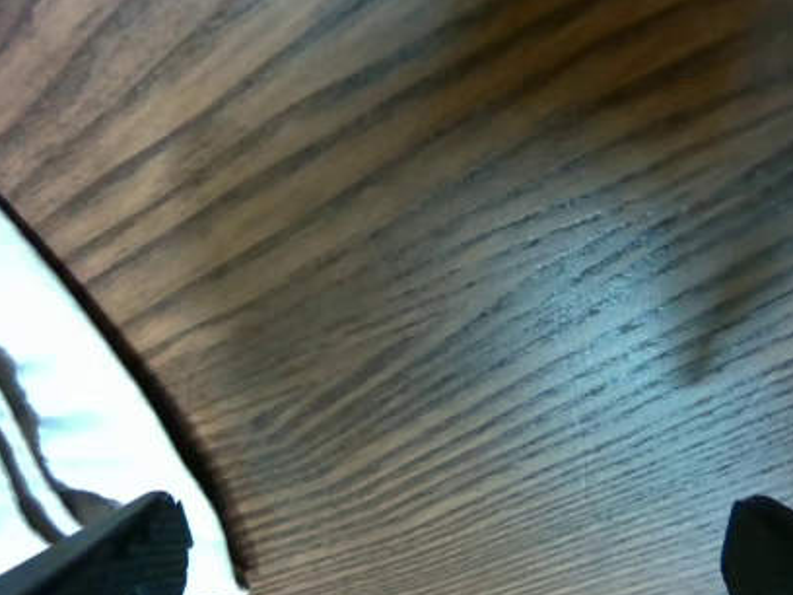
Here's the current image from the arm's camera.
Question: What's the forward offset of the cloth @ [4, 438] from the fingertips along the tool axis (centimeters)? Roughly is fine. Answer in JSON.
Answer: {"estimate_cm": 4}

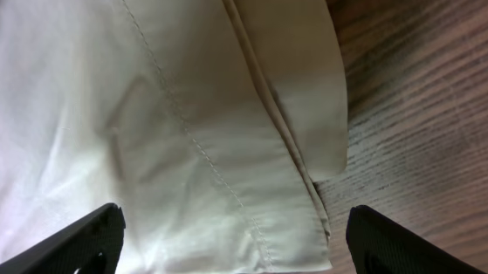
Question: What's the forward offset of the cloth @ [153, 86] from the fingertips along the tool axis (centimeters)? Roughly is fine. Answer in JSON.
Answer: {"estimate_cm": 3}

